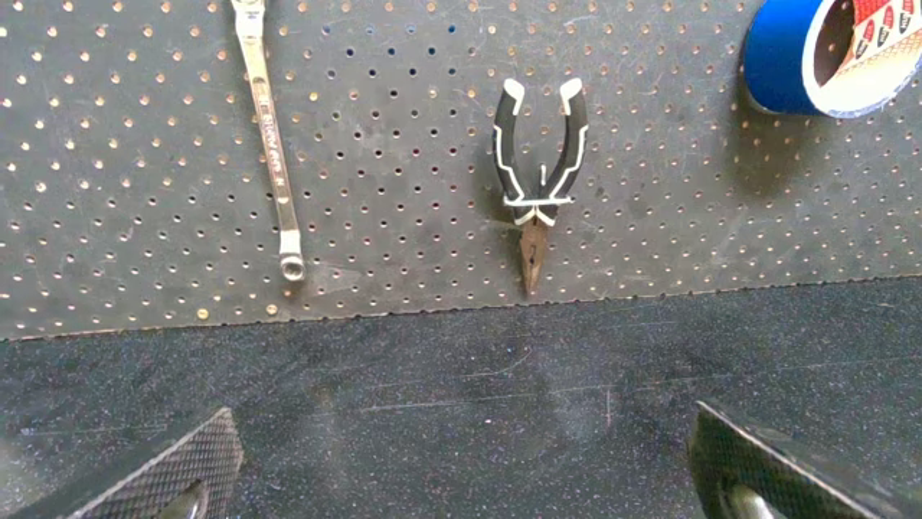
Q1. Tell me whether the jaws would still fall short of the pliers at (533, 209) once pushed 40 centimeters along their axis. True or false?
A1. False

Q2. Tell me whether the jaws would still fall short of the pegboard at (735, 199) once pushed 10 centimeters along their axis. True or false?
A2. True

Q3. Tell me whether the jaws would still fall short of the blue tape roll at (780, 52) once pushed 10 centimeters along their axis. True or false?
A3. True

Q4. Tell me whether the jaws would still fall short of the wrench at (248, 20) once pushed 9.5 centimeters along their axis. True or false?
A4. True

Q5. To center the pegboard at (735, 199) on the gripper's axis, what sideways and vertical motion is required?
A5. Right: 20.8 centimeters, down: 4.8 centimeters

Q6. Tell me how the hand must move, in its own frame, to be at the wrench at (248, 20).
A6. Left: 13.1 centimeters, up: 7.8 centimeters, forward: 22.1 centimeters

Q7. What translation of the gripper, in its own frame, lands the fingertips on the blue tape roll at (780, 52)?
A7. Right: 19.2 centimeters, up: 6.1 centimeters, forward: 26.5 centimeters

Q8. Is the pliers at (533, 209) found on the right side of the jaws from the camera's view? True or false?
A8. True

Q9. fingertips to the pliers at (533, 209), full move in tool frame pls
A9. Right: 4.1 centimeters, down: 3.8 centimeters, forward: 23.7 centimeters

